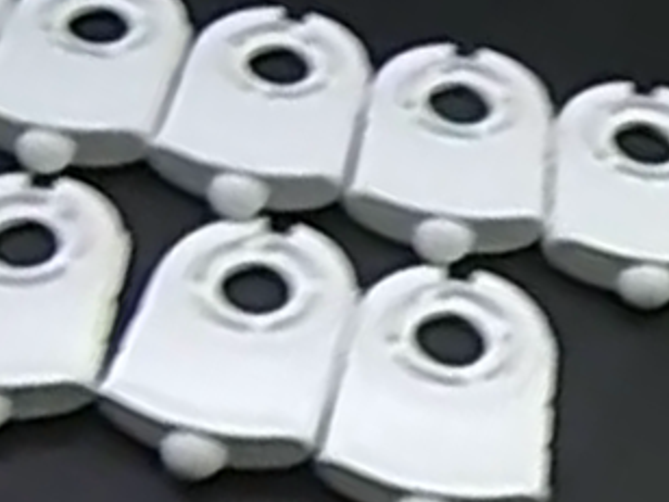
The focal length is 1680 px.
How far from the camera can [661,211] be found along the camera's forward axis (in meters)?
0.50

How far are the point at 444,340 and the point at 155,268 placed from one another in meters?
0.08

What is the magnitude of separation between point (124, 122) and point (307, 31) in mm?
74

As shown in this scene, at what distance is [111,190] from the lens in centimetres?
49.4

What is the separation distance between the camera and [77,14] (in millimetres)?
538

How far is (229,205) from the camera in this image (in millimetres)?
491

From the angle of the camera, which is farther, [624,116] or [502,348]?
[624,116]

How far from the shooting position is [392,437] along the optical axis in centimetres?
44.1

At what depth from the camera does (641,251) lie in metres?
0.49

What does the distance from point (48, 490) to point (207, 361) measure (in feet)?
0.18

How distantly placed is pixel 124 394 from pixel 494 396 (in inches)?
3.90

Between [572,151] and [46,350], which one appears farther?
[572,151]

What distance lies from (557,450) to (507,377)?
1.01 inches

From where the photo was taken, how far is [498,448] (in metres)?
0.44

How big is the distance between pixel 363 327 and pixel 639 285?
0.08m

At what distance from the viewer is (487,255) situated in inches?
19.14

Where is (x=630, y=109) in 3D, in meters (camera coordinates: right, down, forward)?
(0.094, -0.045, 0.530)

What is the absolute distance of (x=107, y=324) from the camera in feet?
1.51

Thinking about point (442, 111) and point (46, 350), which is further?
point (442, 111)

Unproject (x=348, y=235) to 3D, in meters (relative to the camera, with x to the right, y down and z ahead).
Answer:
(0.004, -0.004, 0.489)

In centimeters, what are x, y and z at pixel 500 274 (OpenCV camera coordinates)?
(4.8, 0.7, 48.4)
